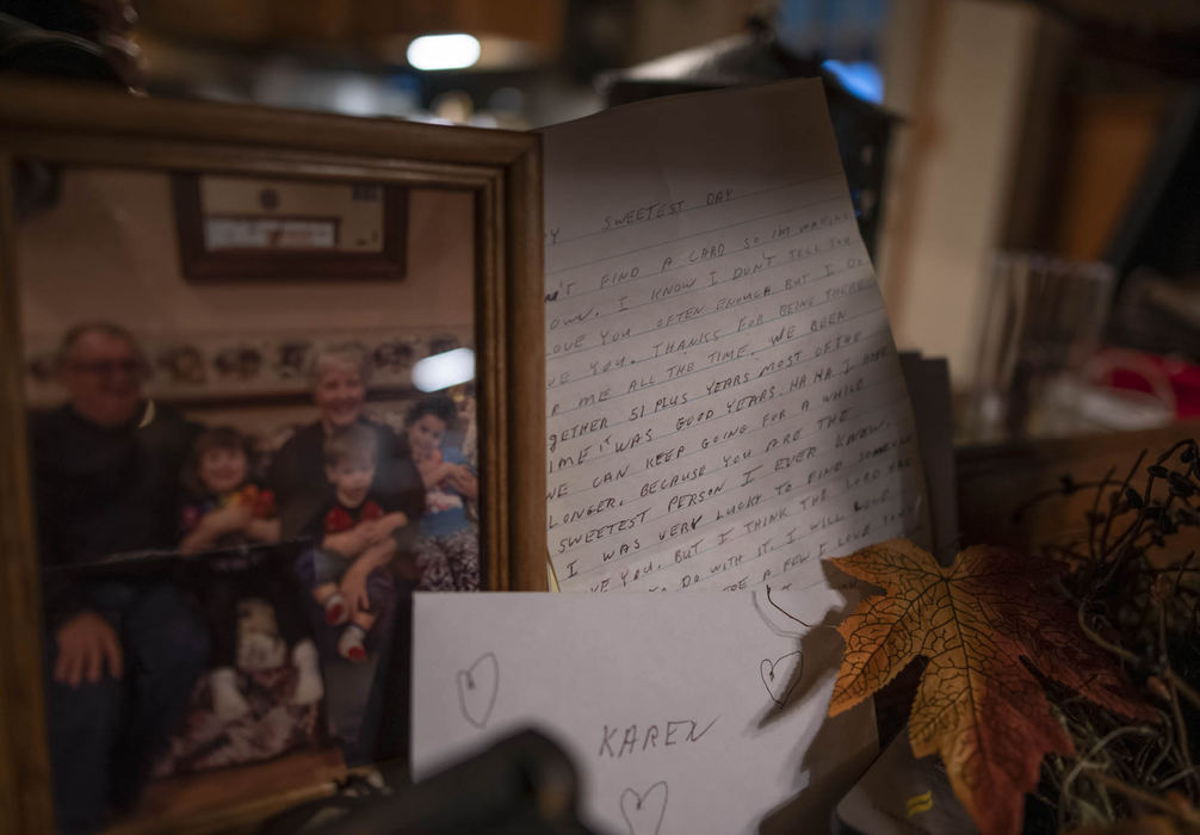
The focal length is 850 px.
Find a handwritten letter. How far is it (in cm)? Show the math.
Position in the image: (715, 351)
Opposite edges: (688, 98), (736, 588)
Apparent size = √((736 − 688)² + (588 − 98)²) = 492 px
Physical size ≈ 16.0 cm
Distance = focal length × physical size / apparent size = 850 × 16.0 / 492 = 27.6 cm
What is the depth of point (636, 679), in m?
0.252
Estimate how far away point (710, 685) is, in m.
0.259
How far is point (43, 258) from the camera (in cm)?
19.7
